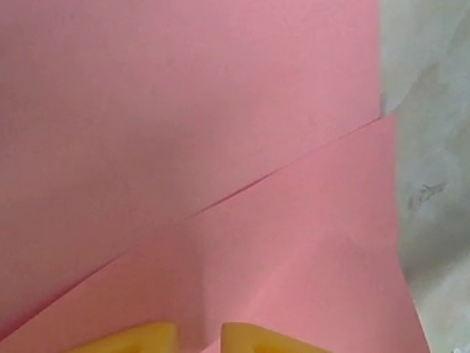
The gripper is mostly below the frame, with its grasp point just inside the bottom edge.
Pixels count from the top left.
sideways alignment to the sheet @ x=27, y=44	left: 19 millimetres
